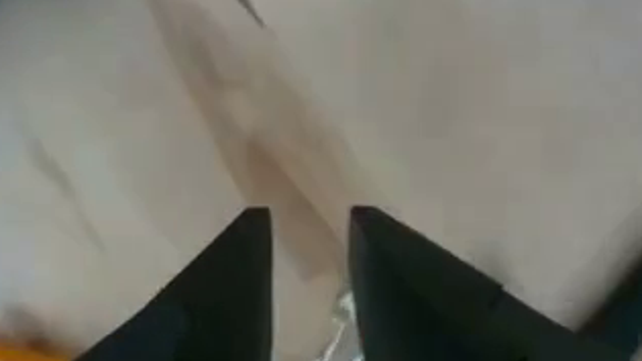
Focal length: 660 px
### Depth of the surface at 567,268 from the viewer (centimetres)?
13.9cm from the camera.

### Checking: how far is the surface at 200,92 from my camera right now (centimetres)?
Roughly 13.4cm from the viewpoint.

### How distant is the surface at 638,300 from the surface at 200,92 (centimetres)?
They're about 9.6cm apart.

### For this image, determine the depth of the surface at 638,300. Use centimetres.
It's roughly 13.7cm from the lens.

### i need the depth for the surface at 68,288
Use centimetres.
Somewhere near 14.7cm.

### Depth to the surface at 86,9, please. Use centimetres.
13.1cm, roughly.

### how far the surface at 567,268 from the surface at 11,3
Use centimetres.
About 12.7cm, straight-line.

